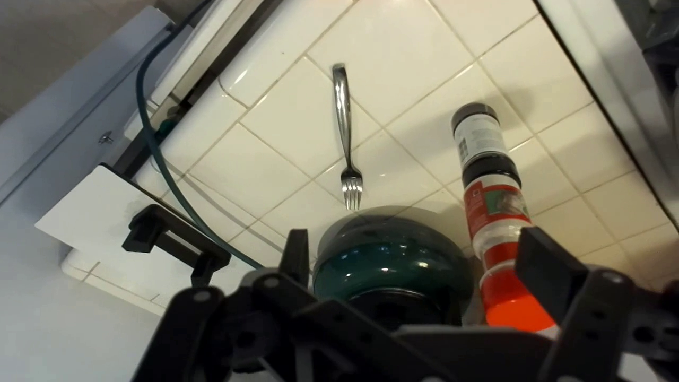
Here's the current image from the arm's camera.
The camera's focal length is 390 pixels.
Query: What's the camera's distance to the red-capped shaker at pixel (498, 211) (inches)? Roughly is fine.
Result: 11 inches.
Query: the fork at pixel (344, 122) vs the dark jar at pixel (480, 138), which is further away
Result: The fork.
Query: Tell me the distance from the viewpoint to the tiled counter at pixel (393, 42). Give it in inches. Roughly is fine.
Result: 14 inches.
Query: Of the spot at pixel (101, 58) and the spot at pixel (166, 15), which sits deeper in the scene?
Result: The spot at pixel (166, 15).
Query: From this vantage point, how far off is the spot at pixel (440, 182) (inches)? Roughly is fine.
Result: 18 inches.
Query: I want the one farther from the camera, the spot at pixel (602, 245) or the spot at pixel (503, 252).
Result: The spot at pixel (602, 245).
Query: Checking: how far is the spot at pixel (320, 287) from my camera right now (inches)? Roughly is fine.
Result: 20 inches.
